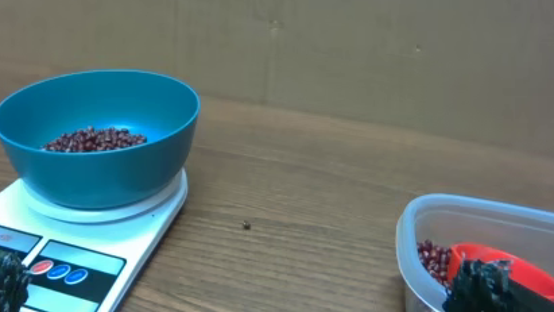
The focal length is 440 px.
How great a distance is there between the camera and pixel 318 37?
59.1 cm

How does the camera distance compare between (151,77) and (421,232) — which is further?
(151,77)

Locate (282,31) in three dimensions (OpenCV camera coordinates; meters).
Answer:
(0.007, -0.172, 0.599)

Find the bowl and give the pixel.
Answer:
(97, 137)

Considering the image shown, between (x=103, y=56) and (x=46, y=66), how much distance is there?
116 mm

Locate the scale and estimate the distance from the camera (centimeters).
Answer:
(50, 265), 31.0 centimeters

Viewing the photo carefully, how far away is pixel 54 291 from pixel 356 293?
219mm

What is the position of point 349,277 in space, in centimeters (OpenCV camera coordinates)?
(5.7, 9.6, 36.2)

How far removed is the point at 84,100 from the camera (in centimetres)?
41.9

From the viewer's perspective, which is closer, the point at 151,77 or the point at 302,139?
the point at 151,77

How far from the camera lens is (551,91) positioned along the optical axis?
0.559 meters

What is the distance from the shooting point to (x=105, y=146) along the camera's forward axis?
393 mm

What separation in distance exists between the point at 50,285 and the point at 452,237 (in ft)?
0.959

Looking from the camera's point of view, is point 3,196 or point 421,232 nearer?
point 421,232

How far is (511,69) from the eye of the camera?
0.557 meters

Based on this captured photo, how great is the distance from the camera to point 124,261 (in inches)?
12.60

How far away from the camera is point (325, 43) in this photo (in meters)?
0.593

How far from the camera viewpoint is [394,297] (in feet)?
1.145

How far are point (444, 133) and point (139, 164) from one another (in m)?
0.444
